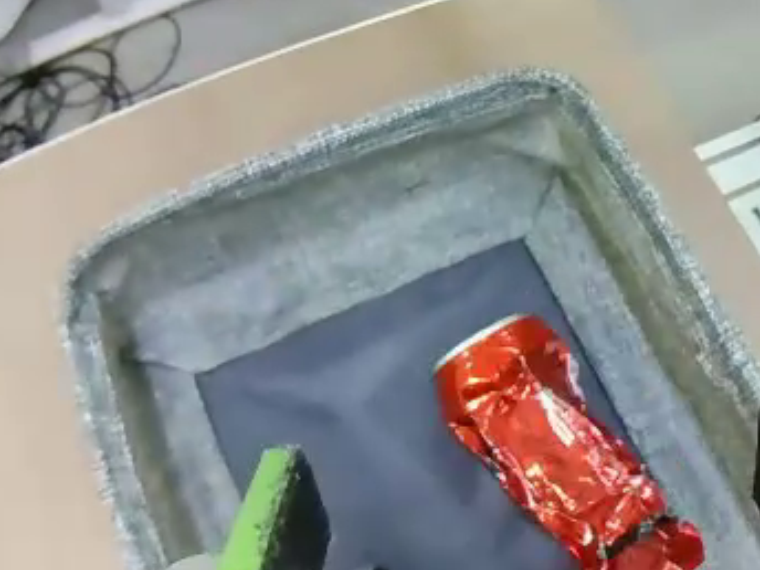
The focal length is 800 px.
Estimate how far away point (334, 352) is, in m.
0.340
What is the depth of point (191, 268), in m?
0.322
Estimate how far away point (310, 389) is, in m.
0.331
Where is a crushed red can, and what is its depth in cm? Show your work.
Location: (507, 383)
Opposite edges: (520, 506), (617, 438)
Size in pixels = √((617 - 520)² + (506 - 438)²) = 118 px
Physical size ≈ 4.5 cm
Depth = focal length · physical size / size in pixels = 800 · 4.5 / 118 = 30.5 cm
